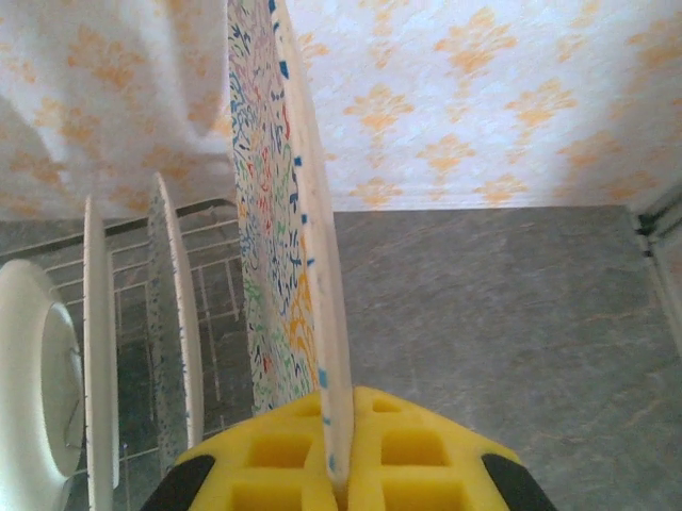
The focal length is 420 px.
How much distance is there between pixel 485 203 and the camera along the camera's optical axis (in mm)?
497

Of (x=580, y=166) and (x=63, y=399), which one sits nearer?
(x=63, y=399)

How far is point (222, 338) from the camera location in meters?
0.445

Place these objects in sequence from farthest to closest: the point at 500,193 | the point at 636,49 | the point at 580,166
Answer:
the point at 500,193 > the point at 580,166 > the point at 636,49

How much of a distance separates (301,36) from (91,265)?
21.2 cm

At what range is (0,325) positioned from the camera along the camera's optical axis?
0.250 m

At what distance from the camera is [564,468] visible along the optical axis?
378 millimetres

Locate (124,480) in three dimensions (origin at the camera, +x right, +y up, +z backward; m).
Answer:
(-0.208, -0.215, -0.388)

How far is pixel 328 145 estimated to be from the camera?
1.342 ft

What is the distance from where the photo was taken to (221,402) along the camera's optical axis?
415 mm

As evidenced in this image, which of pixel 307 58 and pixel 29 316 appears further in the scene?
pixel 307 58

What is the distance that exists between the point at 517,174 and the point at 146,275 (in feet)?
1.421

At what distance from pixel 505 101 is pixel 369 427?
1.171 ft

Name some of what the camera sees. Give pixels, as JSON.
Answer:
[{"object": "squiggle plate", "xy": [272, 213]}]

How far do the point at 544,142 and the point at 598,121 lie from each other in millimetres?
48

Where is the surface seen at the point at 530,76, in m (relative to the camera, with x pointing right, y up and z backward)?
(0.150, 0.143, -0.336)

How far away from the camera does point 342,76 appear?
33.7cm

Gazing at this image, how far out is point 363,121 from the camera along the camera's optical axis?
382 mm
